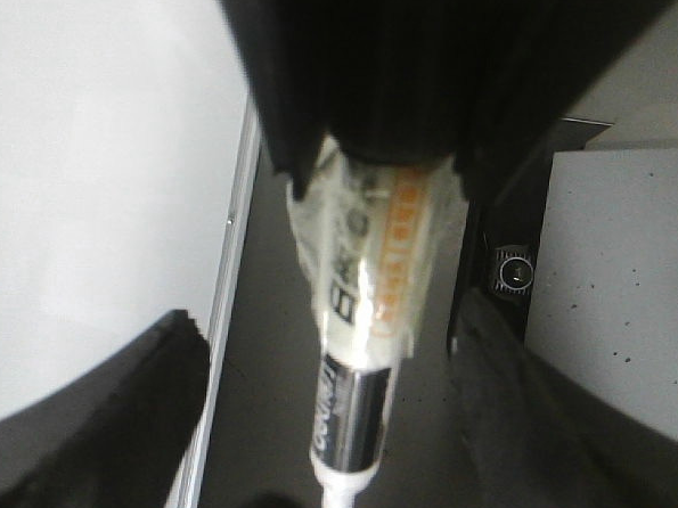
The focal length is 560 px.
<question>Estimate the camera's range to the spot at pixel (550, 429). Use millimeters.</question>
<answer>Its depth is about 81 millimeters.</answer>
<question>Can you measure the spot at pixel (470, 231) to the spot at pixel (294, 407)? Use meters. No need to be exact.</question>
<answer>About 0.47 meters.</answer>
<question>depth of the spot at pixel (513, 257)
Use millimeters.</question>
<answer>About 870 millimeters from the camera.</answer>
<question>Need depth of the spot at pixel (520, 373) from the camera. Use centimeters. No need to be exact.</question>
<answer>The spot at pixel (520, 373) sits about 9 centimeters away.</answer>
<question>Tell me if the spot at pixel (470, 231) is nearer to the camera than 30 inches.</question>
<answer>No.</answer>
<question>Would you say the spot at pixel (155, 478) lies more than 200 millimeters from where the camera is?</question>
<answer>No.</answer>
